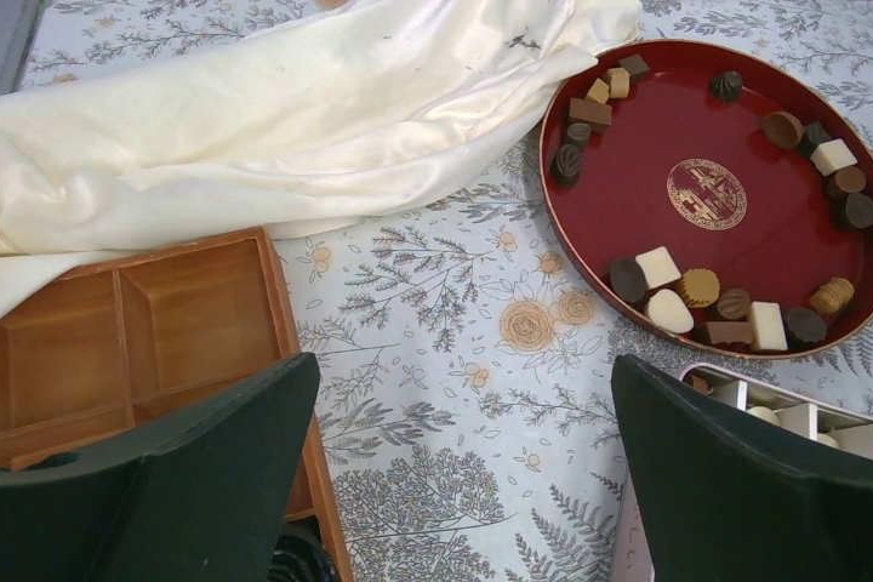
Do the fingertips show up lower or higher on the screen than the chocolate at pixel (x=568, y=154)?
lower
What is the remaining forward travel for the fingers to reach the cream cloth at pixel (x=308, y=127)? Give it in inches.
~10 inches
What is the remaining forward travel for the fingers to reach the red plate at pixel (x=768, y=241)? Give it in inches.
~9 inches
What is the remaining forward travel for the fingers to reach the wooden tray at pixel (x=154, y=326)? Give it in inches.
~5 inches
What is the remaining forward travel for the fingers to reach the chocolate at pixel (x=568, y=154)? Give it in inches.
~11 inches
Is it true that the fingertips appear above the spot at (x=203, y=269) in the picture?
no
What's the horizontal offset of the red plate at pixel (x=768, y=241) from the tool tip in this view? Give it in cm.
right by 24 centimetres
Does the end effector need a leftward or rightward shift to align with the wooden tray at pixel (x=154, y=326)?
left
